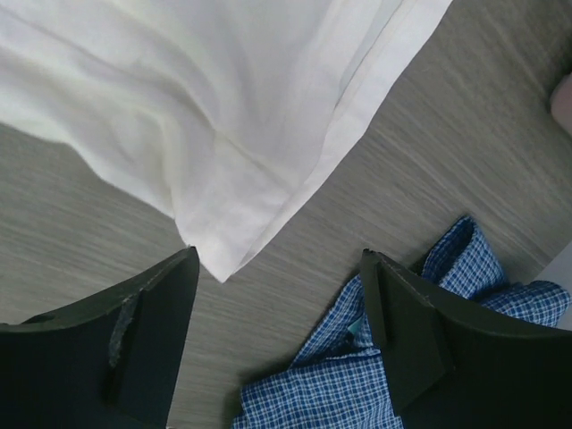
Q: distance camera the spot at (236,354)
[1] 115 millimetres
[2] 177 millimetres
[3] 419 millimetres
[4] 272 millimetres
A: 4
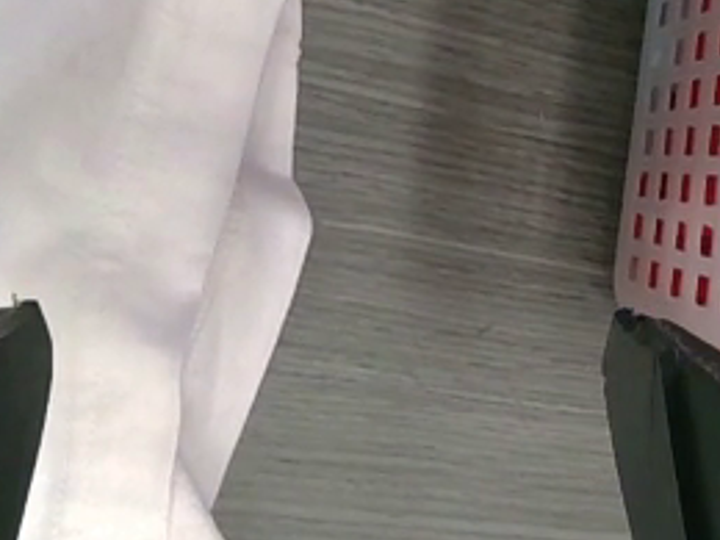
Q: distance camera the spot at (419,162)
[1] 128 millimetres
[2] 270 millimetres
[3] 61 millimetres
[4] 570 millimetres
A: 2
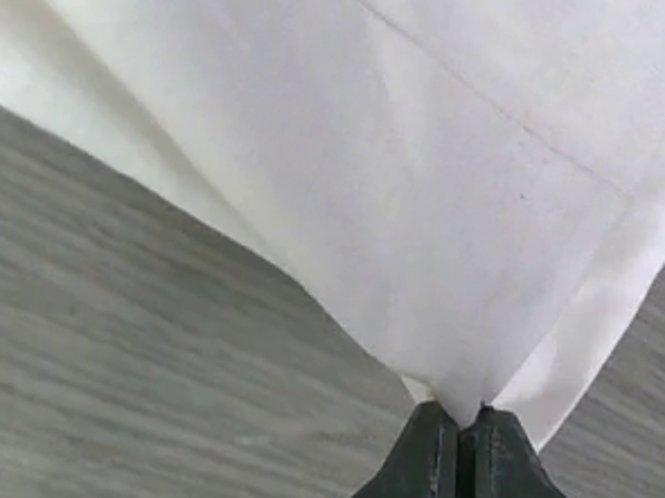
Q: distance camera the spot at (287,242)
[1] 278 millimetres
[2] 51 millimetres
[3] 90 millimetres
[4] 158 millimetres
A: 4
